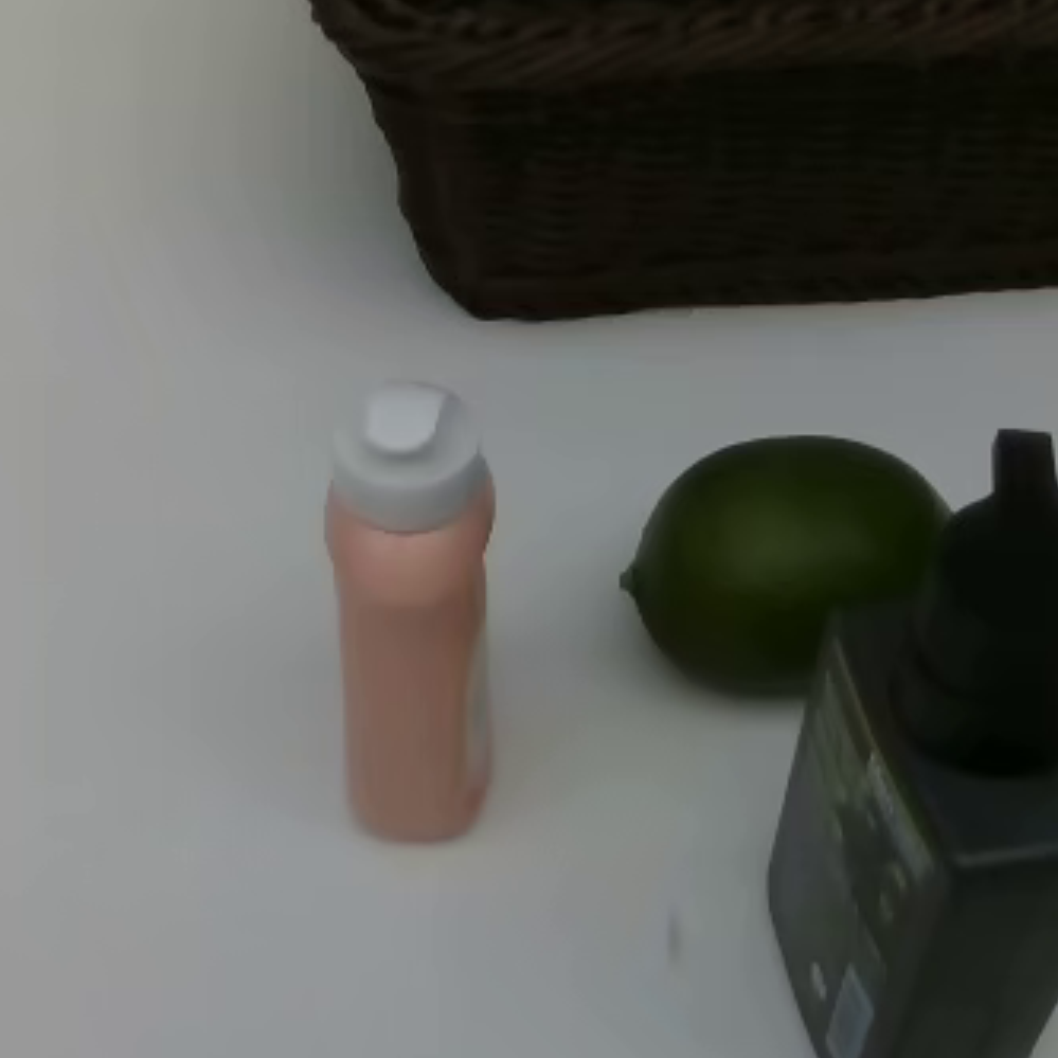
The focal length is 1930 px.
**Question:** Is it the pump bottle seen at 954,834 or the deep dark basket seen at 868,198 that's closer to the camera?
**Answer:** The pump bottle, it seems.

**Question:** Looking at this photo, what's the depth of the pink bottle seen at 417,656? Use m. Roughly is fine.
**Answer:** It's roughly 0.38 m from the lens.

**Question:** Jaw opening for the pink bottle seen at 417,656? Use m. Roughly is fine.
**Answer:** I'd put it at 0.03 m.

